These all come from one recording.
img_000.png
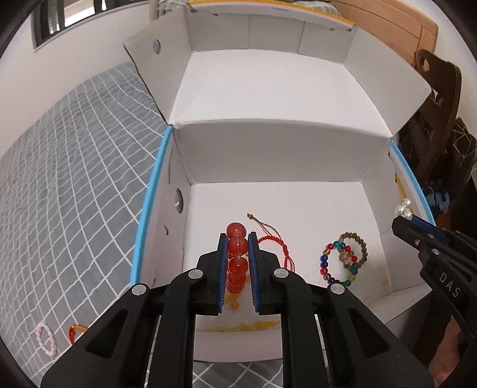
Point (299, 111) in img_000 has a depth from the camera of 21cm.
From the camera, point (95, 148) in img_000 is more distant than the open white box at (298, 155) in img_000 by 12cm.
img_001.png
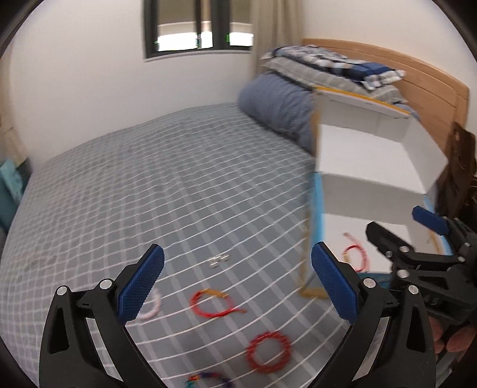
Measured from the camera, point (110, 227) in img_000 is 24cm away.
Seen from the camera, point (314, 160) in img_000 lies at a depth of 26cm.
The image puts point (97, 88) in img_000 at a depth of 55cm.
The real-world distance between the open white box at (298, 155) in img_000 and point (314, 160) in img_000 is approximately 3cm.
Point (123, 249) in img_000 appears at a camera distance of 22cm.
